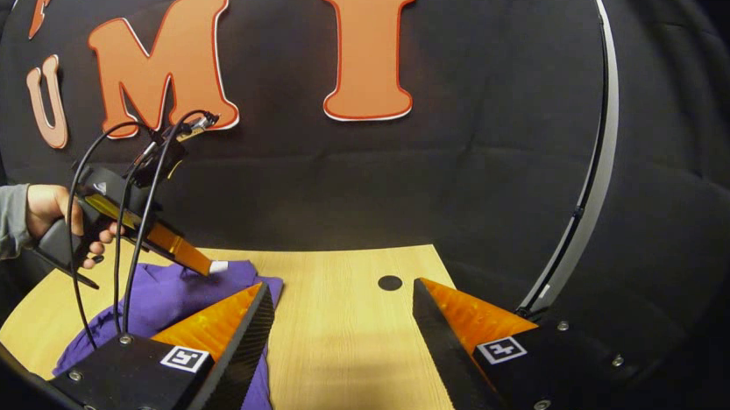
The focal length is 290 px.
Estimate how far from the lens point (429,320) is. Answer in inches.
5.1 inches

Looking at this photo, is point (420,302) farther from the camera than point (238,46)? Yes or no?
no

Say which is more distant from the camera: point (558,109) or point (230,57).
point (558,109)

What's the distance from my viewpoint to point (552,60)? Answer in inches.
17.4 inches

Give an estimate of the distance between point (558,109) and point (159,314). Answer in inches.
39.4 inches

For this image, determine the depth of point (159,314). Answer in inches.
16.6 inches

